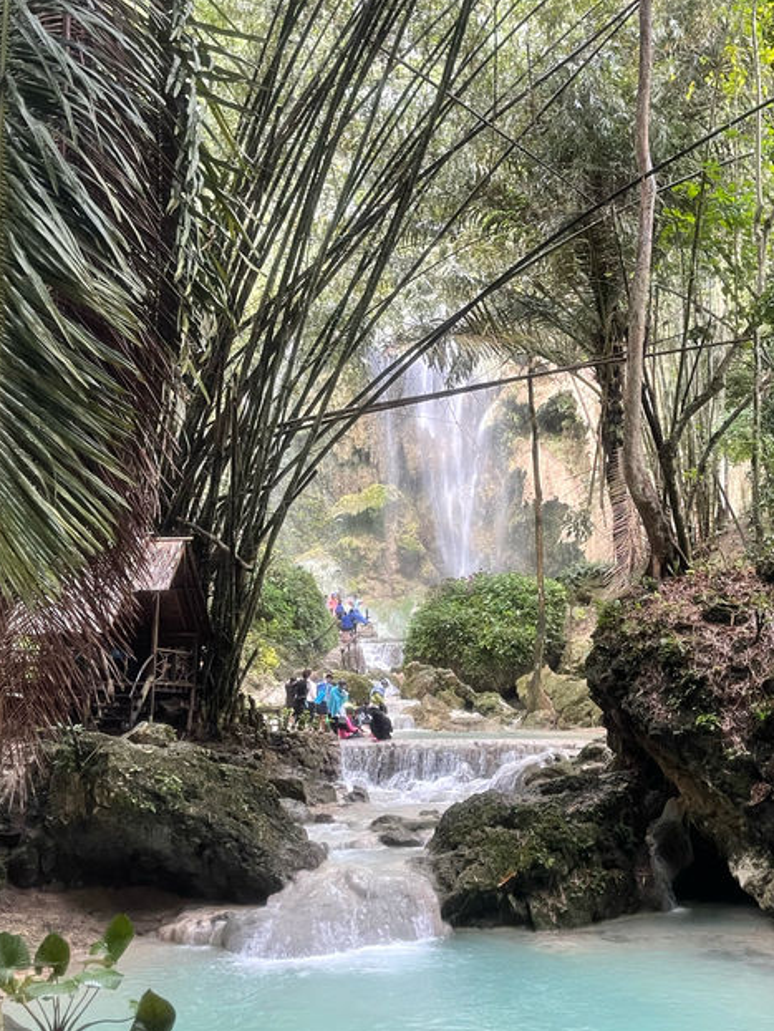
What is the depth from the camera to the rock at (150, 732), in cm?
719.5
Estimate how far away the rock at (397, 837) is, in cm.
828.9
